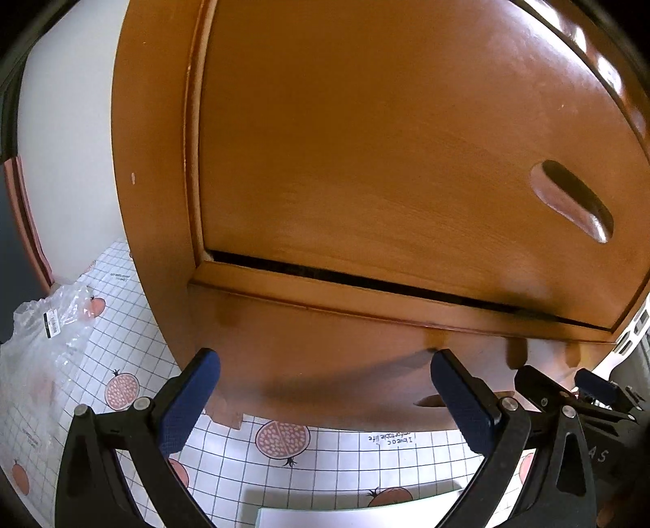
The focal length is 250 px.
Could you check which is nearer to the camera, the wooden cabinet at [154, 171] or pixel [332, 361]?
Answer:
The wooden cabinet at [154, 171].
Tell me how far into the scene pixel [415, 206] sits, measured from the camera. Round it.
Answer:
About 10 cm.
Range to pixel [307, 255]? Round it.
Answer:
About 12 cm.
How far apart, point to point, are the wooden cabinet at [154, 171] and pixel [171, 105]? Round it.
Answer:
About 3 cm.
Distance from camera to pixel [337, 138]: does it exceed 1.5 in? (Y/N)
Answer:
Y.
